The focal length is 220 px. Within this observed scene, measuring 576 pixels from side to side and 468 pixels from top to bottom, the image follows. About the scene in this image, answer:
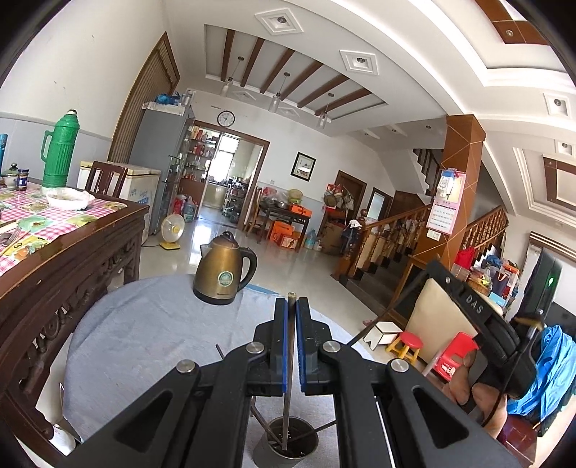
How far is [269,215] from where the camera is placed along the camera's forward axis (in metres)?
4.29

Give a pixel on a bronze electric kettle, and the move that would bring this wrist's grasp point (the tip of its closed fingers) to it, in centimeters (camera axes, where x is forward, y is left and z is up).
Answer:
(223,270), offset (53.9, 20.0, -3.8)

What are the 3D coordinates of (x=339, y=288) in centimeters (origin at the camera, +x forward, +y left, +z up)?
(308.5, -74.9, -60.2)

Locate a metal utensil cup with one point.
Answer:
[292, 447]

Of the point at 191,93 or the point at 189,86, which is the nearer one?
the point at 191,93

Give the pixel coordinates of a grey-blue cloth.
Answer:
[144, 335]

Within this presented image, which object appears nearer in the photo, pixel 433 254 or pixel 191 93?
pixel 433 254

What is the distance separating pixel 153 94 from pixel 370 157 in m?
5.03

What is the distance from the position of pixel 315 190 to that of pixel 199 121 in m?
3.03

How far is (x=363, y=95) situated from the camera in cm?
240.4

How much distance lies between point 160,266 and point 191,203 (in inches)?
93.18

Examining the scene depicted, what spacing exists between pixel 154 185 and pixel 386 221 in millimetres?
3312

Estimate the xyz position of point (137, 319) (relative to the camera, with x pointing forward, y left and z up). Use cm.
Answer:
(45.1, 38.8, -18.7)

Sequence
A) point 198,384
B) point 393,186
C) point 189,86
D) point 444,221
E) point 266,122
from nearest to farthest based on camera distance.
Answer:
1. point 198,384
2. point 444,221
3. point 189,86
4. point 266,122
5. point 393,186

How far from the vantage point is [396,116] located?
8.365ft

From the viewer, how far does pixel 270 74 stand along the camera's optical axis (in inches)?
102.72

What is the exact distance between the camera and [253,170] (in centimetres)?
452.0

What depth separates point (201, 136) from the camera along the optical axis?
3.90 meters

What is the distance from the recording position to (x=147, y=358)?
1.179ft

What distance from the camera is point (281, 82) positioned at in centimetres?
281.0
